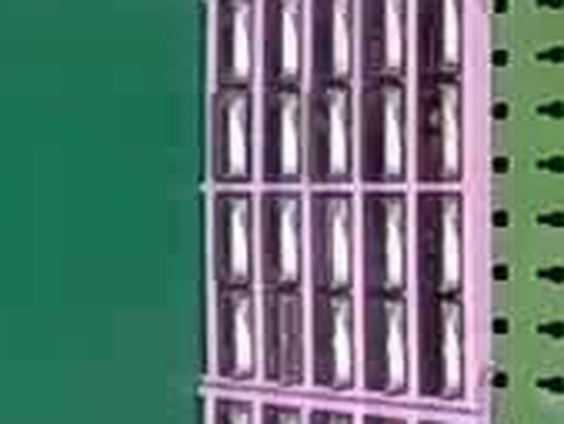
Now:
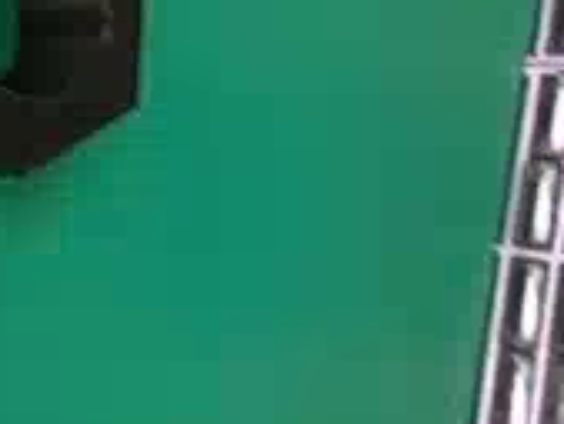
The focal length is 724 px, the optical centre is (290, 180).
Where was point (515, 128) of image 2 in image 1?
[201, 58]
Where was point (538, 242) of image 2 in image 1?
[237, 173]
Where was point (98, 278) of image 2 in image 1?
out of view
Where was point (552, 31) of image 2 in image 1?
out of view
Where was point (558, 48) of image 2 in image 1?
out of view
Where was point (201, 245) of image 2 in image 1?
out of view
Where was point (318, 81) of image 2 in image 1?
out of view
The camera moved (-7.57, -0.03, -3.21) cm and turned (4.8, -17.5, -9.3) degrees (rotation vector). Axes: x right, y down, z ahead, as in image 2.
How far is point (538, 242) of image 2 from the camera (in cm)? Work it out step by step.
Match in image 1: (237, 173)
Lens distortion: small
With the camera's turn undone = (237, 173) rotated by (-4.8, 17.5, 9.3) degrees = (457, 244)
Disparity in x = 457 - 538 = -81 px
Pixels from centre = 457 - 290 = 167 px
Depth = (focal length · move right - pixels from centre · move ahead) / disparity = (724 · (-7.57) - 167 · (-3.21)) / (-81) = (-5480.68 - (-536.07)) / (-81) = -4944.61 / (-81) = 61.0 cm
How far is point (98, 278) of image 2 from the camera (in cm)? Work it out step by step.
Match in image 1: out of view, so can't triangulate
Estimated depth ≈ 30.1 cm
